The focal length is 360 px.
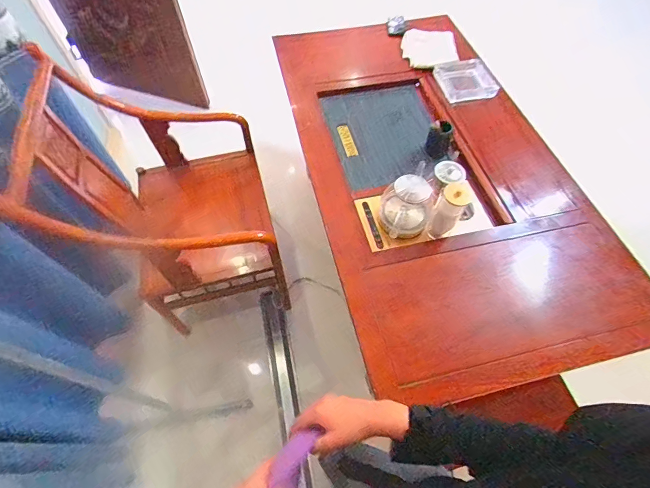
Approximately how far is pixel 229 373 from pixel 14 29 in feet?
4.401

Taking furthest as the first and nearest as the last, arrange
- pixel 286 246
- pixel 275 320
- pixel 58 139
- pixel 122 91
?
pixel 122 91
pixel 286 246
pixel 275 320
pixel 58 139

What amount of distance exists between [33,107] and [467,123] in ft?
4.527

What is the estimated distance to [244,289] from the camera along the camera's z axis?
1.278 m

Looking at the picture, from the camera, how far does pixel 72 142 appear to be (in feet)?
3.276

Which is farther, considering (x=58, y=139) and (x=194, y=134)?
(x=194, y=134)

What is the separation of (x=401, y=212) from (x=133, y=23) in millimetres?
1989

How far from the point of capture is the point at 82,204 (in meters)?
1.000

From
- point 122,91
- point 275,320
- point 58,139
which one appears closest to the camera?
point 58,139

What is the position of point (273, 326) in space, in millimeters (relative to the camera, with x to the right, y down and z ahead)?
(-215, 347, 1525)

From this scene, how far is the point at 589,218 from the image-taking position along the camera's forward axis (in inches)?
44.15

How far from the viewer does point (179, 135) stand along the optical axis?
134.6 cm

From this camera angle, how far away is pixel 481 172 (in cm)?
117.4

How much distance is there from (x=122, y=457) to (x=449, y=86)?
1.719 m

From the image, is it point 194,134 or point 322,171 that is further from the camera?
point 194,134

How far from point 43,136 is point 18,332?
50.6 cm

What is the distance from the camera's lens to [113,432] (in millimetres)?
1158

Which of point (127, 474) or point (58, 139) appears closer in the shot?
point (58, 139)

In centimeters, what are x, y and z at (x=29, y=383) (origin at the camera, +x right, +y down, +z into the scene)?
(-70.9, 33.3, 86.8)

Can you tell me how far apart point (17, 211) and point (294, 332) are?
3.394ft

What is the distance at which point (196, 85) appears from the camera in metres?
2.134

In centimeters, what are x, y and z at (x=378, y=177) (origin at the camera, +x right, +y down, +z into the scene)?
(17.2, -21.2, 115.3)

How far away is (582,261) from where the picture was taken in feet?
3.187
